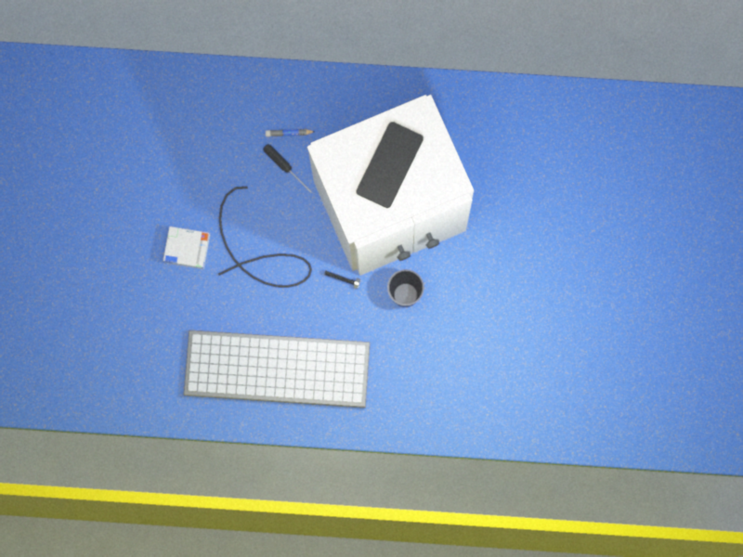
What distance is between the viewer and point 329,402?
3986mm

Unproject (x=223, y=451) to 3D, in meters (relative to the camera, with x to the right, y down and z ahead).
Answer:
(-0.336, 0.393, 4.625)

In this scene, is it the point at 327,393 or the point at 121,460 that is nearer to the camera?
the point at 327,393

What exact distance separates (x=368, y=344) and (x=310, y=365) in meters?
0.120

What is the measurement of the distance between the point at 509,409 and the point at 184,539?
3.192 feet

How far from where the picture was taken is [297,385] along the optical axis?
3989 mm

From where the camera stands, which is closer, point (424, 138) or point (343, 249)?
point (424, 138)

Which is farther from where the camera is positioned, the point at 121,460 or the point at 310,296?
the point at 121,460

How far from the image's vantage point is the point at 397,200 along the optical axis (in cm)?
375.7

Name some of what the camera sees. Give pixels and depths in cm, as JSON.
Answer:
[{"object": "phone", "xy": [389, 165], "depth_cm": 376.0}, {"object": "screwdriver", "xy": [280, 161], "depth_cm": 406.3}]

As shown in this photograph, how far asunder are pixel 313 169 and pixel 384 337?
1.220 feet

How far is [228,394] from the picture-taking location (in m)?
3.990

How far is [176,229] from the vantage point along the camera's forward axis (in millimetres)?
4035

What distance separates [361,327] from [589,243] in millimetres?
482

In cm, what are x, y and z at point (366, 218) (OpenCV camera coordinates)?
(-0.9, -11.0, 375.2)

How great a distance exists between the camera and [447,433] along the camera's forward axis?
13.080 feet

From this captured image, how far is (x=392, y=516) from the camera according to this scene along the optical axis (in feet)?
12.081

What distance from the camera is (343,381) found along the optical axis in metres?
3.990
